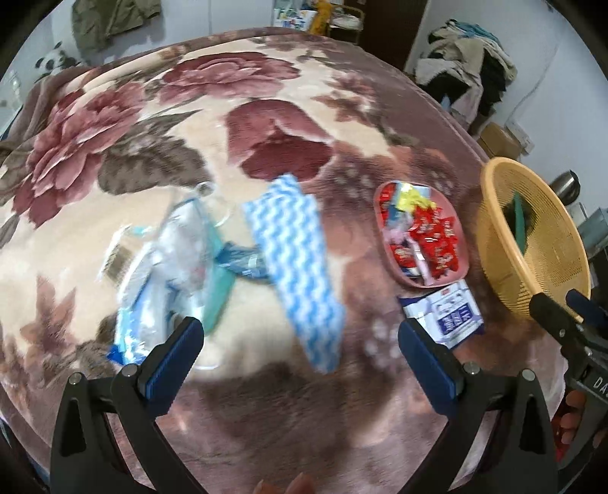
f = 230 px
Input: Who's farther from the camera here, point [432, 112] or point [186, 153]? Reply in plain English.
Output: It's point [432, 112].
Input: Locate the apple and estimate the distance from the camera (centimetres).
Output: The camera can't see the apple from here.
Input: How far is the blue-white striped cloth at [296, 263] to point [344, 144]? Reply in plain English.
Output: Close to 24.1 cm.
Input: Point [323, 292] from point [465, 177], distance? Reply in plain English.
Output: My estimate is 36.9 cm.
